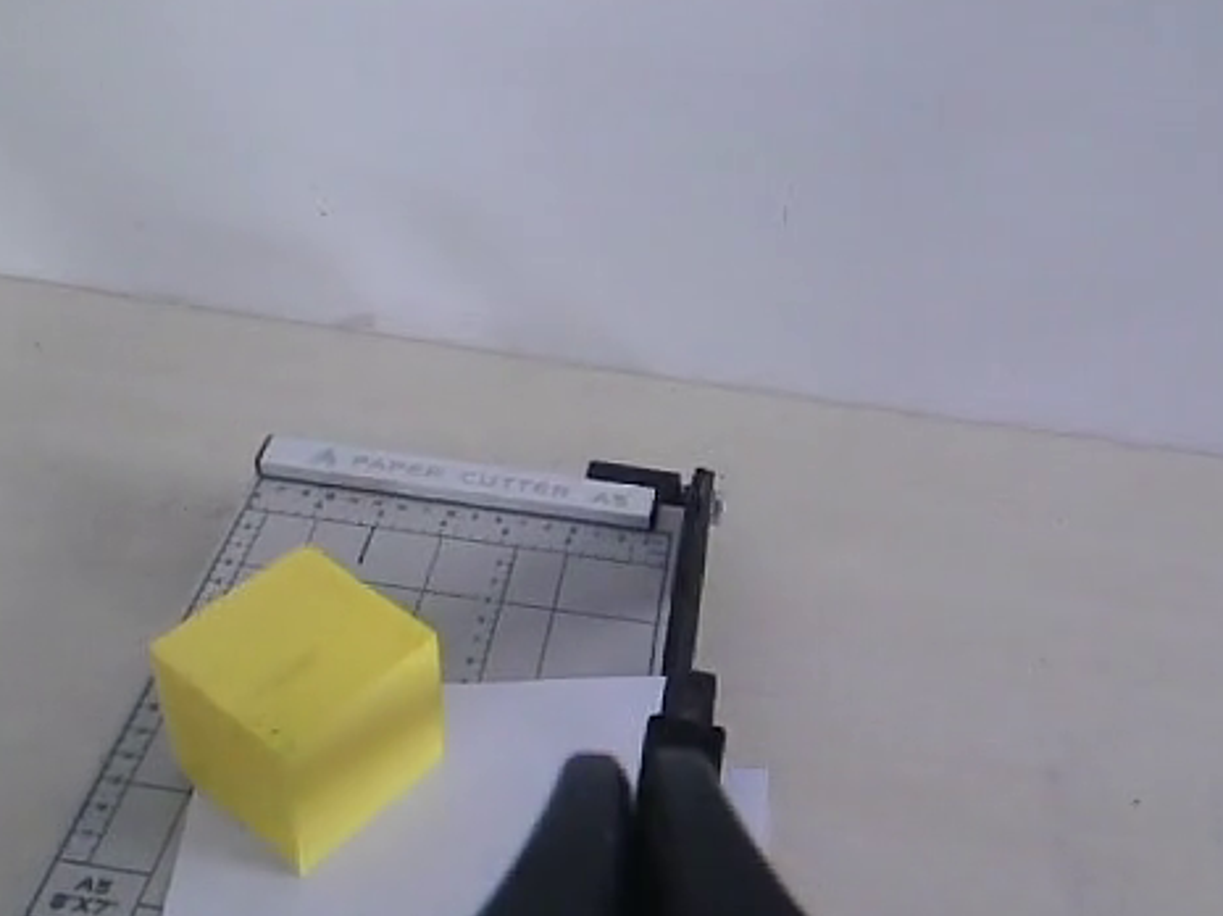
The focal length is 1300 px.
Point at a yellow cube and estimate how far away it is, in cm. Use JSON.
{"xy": [301, 696], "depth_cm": 37.5}
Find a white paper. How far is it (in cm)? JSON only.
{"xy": [414, 880], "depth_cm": 39.9}
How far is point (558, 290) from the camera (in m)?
0.64
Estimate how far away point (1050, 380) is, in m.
0.63
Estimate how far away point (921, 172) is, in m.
0.57
